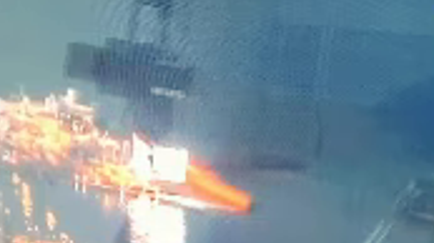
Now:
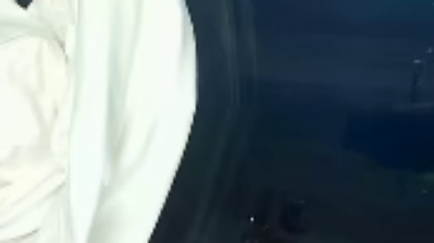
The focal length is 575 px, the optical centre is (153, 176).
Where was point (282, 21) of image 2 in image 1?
out of view
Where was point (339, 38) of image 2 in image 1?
out of view
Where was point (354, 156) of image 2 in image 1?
out of view
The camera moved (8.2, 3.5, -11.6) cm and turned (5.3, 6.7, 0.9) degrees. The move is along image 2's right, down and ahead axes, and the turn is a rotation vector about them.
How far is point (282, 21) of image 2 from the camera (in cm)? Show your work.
Match in image 1: out of view, so can't triangulate
Depth ≈ 32.2 cm
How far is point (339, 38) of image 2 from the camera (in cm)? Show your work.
Match in image 1: out of view, so can't triangulate
Depth ≈ 30.9 cm
